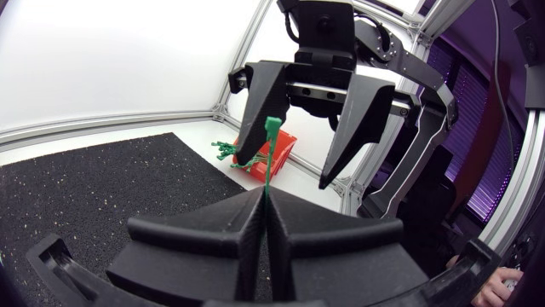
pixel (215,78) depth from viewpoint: 84.0 cm.
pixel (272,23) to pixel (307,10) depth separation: 67.1 cm.
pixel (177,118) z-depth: 71.2 cm.
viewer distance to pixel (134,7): 35.5 cm.
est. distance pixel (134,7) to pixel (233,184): 58.3 cm.
